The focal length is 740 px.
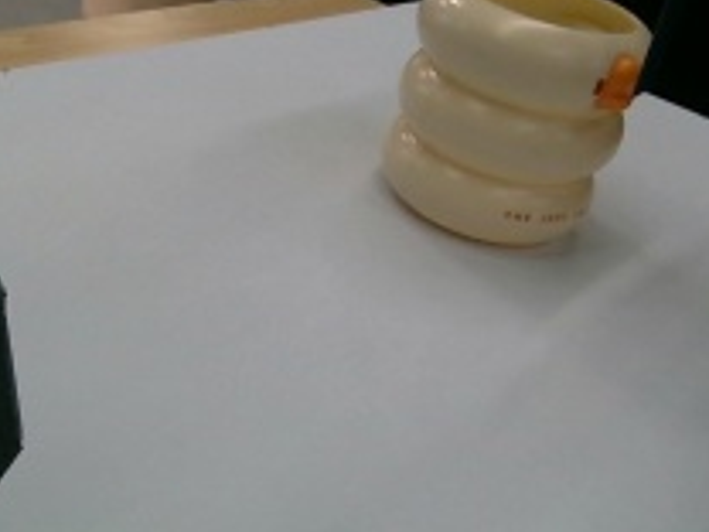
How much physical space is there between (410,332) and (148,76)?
23.3cm

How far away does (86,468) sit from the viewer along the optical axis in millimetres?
201

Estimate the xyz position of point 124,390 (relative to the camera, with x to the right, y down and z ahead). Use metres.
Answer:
(-0.072, 0.039, 0.227)

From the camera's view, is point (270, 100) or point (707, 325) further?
point (270, 100)

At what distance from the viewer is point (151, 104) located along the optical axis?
38.8 cm

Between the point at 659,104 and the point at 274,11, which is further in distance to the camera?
the point at 274,11

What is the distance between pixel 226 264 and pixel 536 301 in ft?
0.43

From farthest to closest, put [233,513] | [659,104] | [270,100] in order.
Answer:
[659,104] → [270,100] → [233,513]

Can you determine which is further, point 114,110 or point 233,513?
point 114,110

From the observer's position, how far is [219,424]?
0.23m

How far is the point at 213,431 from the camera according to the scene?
0.728 feet

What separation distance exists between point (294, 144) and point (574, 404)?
0.19 meters

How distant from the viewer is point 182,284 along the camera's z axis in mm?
275

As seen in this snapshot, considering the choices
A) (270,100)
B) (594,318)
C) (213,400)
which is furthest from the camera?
(270,100)

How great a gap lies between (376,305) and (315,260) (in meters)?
0.03

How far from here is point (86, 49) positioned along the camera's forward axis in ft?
1.57

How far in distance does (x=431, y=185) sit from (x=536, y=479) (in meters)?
0.14

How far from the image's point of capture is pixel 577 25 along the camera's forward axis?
34.3 centimetres

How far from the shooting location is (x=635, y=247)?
0.38 meters

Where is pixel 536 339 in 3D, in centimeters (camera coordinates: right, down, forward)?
(7.1, 2.9, 29.7)

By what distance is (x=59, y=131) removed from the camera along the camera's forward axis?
0.35 metres

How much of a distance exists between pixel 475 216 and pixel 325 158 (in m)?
0.09

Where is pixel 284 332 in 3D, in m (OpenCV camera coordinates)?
(-0.026, 0.024, 0.266)
